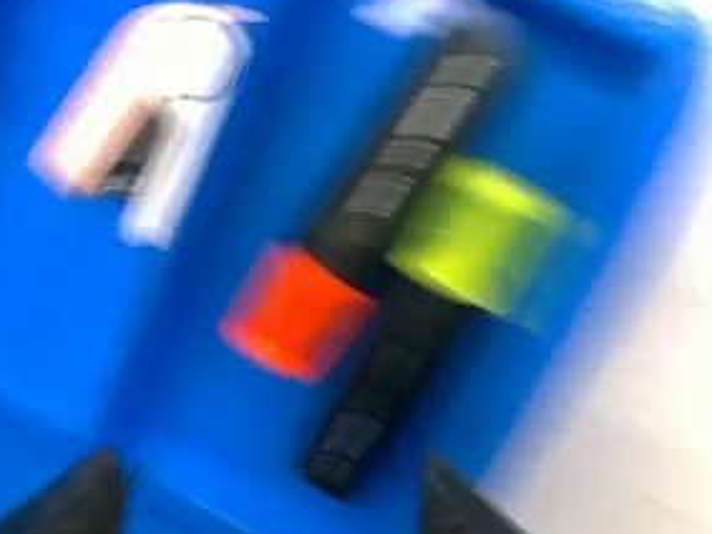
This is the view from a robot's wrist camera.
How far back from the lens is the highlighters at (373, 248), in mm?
261 millimetres
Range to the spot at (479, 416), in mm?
205 millimetres
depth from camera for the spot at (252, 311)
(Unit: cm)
27.5 centimetres
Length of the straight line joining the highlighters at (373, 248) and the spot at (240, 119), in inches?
1.9 inches
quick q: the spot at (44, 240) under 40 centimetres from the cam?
Yep
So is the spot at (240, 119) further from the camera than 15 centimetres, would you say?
Yep
